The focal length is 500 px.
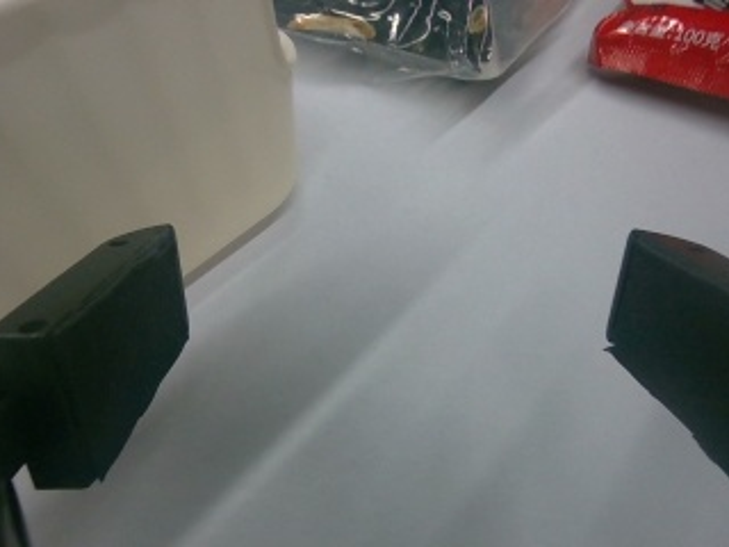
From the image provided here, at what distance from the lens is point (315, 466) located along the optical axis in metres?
0.122

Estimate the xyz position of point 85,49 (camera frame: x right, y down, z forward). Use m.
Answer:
(-0.051, -0.041, 0.089)

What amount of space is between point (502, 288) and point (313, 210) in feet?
0.228

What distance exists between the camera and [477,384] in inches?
5.26

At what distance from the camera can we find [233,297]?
6.00 inches

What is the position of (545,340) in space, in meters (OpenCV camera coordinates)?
(0.052, 0.019, 0.141)

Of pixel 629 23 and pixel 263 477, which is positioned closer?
pixel 263 477

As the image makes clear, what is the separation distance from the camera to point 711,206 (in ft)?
0.558

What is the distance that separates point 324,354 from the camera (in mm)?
140

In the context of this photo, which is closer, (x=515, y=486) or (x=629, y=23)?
(x=515, y=486)

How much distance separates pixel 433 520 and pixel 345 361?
46 millimetres

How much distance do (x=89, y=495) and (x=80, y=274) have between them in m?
0.073

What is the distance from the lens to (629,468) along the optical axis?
0.120 m

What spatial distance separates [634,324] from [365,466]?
70 mm

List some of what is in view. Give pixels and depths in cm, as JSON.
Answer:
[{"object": "cream plastic box", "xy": [87, 126], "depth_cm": 10.0}]

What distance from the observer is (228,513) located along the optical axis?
115 mm

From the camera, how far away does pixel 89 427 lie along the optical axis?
0.068m

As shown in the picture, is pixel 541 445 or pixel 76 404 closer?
pixel 76 404
